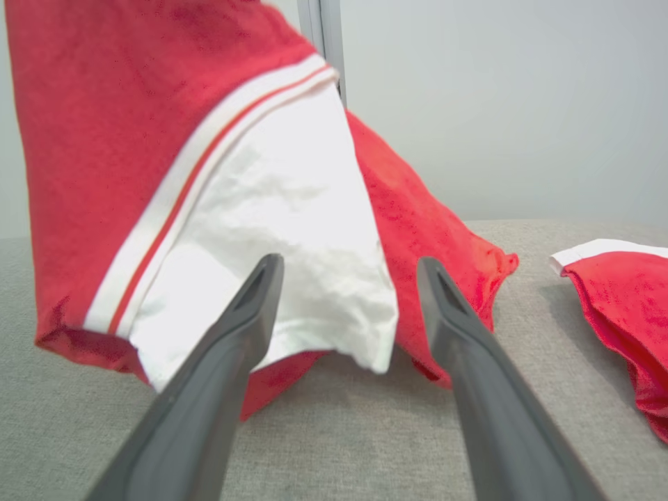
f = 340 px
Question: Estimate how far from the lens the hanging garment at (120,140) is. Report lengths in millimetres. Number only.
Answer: 148

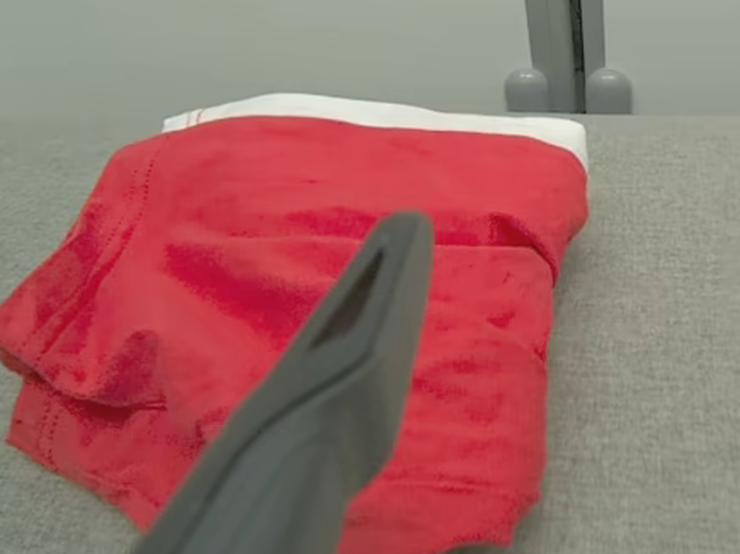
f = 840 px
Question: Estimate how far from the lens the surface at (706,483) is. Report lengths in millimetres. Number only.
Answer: 212

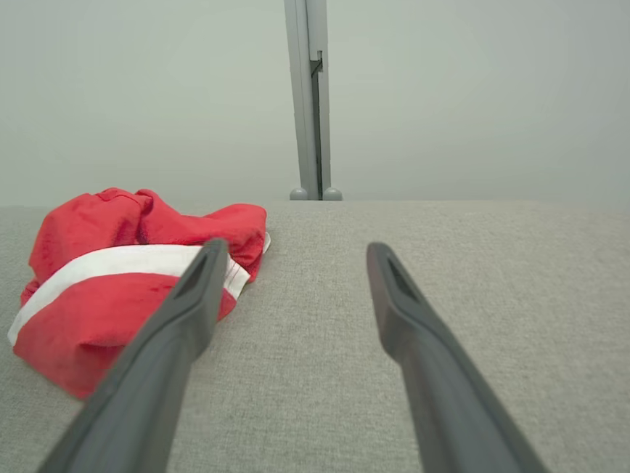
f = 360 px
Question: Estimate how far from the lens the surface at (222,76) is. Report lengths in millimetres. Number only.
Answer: 619

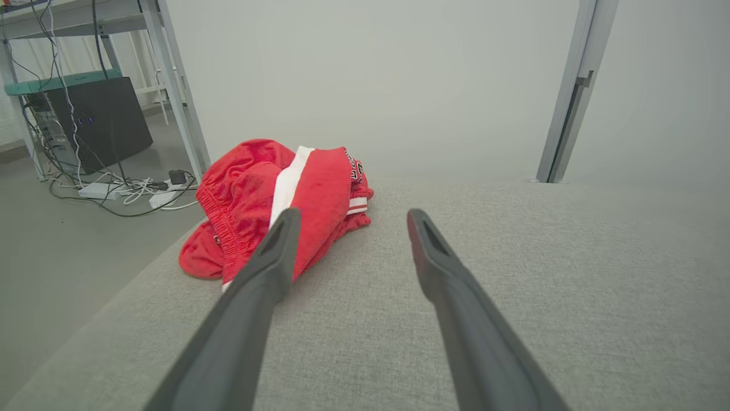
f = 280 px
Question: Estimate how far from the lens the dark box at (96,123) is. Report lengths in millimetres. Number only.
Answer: 1479

